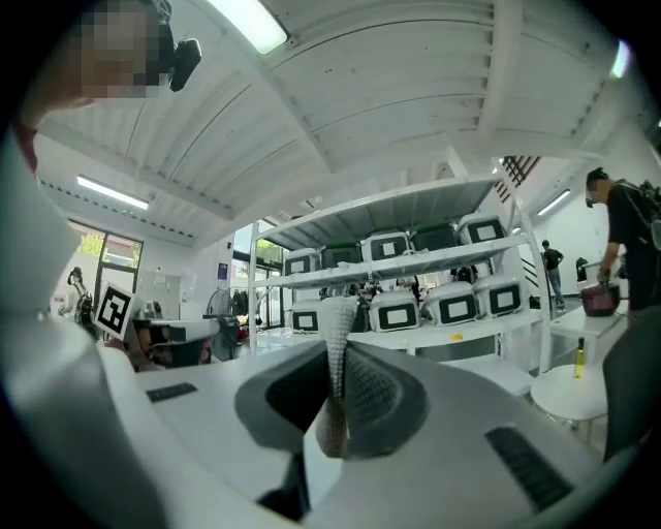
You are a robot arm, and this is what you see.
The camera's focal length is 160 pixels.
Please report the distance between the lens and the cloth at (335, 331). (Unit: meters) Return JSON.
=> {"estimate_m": 0.097}
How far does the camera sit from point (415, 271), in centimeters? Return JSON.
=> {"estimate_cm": 127.2}
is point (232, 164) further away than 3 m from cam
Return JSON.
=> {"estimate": false}
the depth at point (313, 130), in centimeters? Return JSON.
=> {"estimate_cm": 131.6}
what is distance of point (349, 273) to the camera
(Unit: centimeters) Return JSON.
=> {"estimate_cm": 89.4}
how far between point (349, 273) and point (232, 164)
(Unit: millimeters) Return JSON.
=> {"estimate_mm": 1986}
